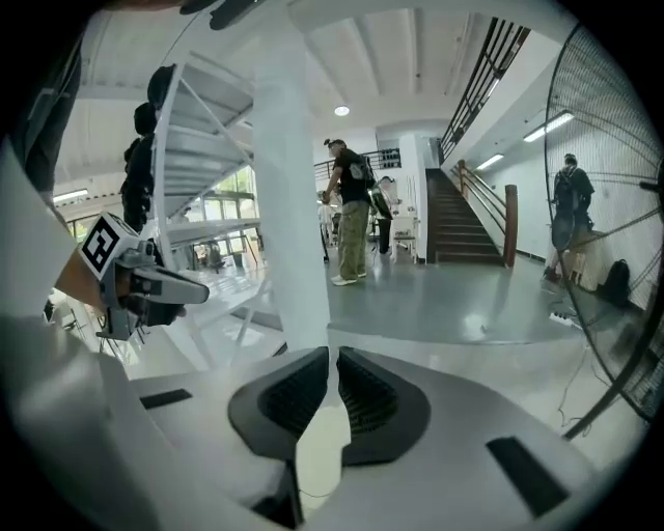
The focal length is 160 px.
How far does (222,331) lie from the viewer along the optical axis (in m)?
1.122

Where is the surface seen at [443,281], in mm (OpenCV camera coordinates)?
(1251, 181, 1537)

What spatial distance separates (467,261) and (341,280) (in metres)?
2.171

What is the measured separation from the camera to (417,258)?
2.405 metres

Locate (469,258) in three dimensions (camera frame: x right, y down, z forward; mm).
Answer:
(2285, -116, 2107)

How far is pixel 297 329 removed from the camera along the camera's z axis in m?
0.876

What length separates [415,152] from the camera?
1934 millimetres

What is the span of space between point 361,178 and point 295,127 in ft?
3.230

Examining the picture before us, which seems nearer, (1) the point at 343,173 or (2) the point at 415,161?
(1) the point at 343,173

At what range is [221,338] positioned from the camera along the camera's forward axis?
40.61 inches

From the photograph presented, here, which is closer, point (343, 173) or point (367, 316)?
point (367, 316)

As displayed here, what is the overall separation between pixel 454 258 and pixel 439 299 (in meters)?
1.541

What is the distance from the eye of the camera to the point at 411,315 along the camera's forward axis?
1.028 m

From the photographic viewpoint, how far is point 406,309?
1.113 meters

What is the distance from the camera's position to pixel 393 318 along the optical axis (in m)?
1.024

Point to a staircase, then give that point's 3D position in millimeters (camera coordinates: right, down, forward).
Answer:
[463, 221], at (2783, -950, 2679)

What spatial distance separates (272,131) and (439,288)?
182.0cm

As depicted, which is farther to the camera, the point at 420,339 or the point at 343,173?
the point at 343,173
